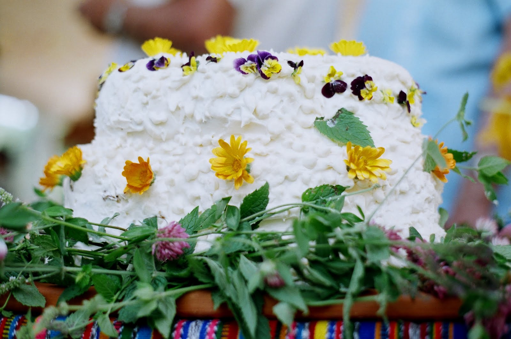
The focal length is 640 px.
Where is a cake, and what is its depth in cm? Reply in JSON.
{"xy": [259, 132], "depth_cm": 53.0}
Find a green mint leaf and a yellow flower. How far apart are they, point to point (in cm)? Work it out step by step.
Green mint leaf: pixel (345, 129), depth: about 52.6 cm
Yellow flower: pixel (232, 161), depth: about 51.3 cm
Offset across the image: about 9.7 cm
Depth offset = 52.6 - 51.3 = 1.3 cm
Straight-line distance = sqrt(offset across the image^2 + depth offset^2) = sqrt(9.7^2 + 1.3^2) = 9.8 cm
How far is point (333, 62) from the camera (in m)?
0.551
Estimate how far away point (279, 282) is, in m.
0.428
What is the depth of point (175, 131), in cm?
55.3
